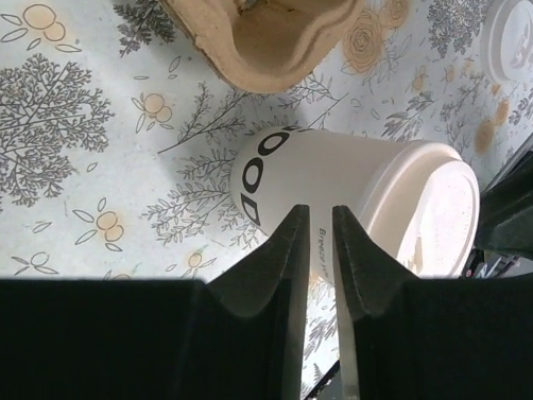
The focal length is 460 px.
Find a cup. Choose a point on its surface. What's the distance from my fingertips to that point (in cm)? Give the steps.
Where the fingertips would meet: at (322, 207), depth ≈ 14.9 cm
Cup: at (407, 188), depth ≈ 18.3 cm
Forward = object depth - fingertip depth = 18.3 - 14.9 = 3.4 cm
Right of the fingertips ≈ 3.3 cm
Down from the fingertips ≈ -0.3 cm
Straight-line distance = √(forward² + right² + down²) = √(3.4² + 3.3² + (-0.3)²) = 4.7 cm
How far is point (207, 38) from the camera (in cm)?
18.0
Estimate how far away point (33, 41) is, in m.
0.183
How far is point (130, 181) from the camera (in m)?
0.224
